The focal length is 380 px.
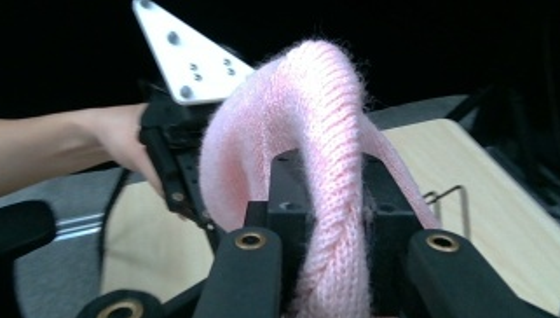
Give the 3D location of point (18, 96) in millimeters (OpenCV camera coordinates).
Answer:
(-771, -183, 1118)

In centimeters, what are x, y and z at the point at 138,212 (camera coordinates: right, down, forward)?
(-20.7, 7.8, 56.1)

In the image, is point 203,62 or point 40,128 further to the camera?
point 40,128

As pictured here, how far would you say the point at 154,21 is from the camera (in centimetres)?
21.2

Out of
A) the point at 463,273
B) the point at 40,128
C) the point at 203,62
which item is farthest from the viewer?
the point at 40,128

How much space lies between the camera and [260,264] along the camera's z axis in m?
0.064

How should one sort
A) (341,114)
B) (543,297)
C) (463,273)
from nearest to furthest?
(463,273) → (341,114) → (543,297)

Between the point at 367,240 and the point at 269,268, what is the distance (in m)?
0.026

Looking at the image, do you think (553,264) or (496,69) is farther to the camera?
(496,69)

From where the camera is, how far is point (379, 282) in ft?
0.263

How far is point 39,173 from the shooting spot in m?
0.349

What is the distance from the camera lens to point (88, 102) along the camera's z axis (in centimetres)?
117.9

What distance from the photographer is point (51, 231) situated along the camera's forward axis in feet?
1.688

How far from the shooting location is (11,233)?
1.627ft

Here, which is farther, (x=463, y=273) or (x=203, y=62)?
(x=203, y=62)

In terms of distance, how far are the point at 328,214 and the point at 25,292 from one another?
1468 millimetres

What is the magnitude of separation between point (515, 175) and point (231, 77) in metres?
1.612

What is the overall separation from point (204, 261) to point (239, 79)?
33.6 centimetres

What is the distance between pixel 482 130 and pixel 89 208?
1.599 m

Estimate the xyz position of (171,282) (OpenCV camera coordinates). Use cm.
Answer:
(-13.4, 15.3, 47.6)

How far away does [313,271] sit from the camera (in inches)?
3.00

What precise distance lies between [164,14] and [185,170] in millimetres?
94

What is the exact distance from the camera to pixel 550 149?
1.414m
